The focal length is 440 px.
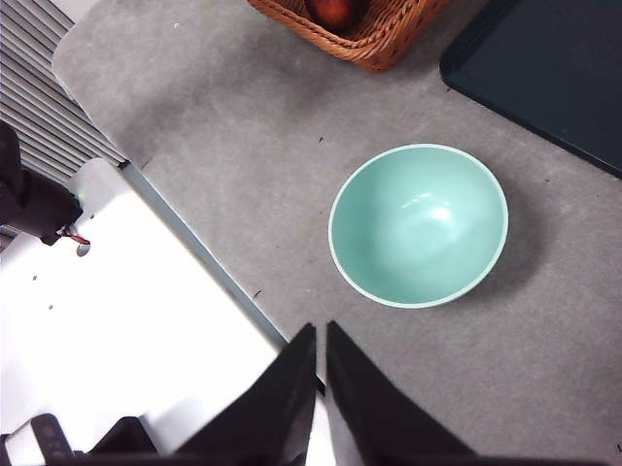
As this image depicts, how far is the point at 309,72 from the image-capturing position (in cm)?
45.1

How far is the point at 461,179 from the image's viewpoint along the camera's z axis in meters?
0.317

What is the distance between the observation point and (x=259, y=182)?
424 mm

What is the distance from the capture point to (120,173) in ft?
1.650

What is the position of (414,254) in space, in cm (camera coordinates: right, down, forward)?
(7.5, 1.8, 34.2)

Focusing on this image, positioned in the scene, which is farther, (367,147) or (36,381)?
(36,381)

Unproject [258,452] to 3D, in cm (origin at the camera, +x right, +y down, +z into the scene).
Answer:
(-0.9, 3.4, 6.7)

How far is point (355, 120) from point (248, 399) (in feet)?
1.169

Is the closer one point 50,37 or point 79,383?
point 79,383

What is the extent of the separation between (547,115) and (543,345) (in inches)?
6.88

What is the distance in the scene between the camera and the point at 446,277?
0.320 m

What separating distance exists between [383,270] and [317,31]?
8.46 inches

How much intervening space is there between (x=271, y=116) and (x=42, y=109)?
1.200m

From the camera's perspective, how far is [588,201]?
311mm

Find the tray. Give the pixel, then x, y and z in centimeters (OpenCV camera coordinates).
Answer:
[544, 68], at (18.1, -13.1, 35.4)

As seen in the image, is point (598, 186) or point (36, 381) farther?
point (36, 381)

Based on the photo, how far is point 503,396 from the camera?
0.287 meters

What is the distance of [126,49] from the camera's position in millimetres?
580
